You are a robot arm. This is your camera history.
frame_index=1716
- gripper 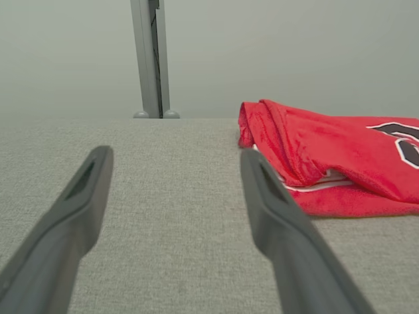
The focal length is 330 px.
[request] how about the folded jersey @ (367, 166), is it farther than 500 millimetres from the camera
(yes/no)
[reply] No.
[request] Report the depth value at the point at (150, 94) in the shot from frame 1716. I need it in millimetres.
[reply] Approx. 729 millimetres.
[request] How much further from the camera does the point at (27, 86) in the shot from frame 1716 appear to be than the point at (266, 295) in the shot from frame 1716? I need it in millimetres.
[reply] Approx. 501 millimetres.
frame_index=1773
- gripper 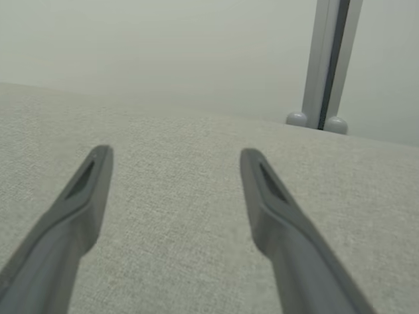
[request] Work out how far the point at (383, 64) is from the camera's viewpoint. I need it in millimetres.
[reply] Approx. 560 millimetres.
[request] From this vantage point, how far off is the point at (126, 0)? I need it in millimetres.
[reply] Approx. 662 millimetres.
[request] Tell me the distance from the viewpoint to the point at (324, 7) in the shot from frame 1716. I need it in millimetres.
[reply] Approx. 626 millimetres.
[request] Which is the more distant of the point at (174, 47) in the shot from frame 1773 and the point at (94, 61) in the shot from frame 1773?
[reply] The point at (94, 61) in the shot from frame 1773.
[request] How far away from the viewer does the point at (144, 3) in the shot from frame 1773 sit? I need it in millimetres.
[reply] Approx. 650 millimetres.
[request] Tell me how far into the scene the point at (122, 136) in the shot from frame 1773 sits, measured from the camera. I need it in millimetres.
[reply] Approx. 339 millimetres.
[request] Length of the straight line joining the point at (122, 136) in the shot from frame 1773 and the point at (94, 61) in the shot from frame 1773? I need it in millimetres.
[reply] Approx. 538 millimetres.
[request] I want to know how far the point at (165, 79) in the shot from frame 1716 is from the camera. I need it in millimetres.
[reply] Approx. 713 millimetres.
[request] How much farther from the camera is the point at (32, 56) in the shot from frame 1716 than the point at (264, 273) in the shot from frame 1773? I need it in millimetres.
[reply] 478 millimetres.
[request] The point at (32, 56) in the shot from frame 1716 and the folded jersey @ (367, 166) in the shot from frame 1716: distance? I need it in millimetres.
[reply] Approx. 696 millimetres.
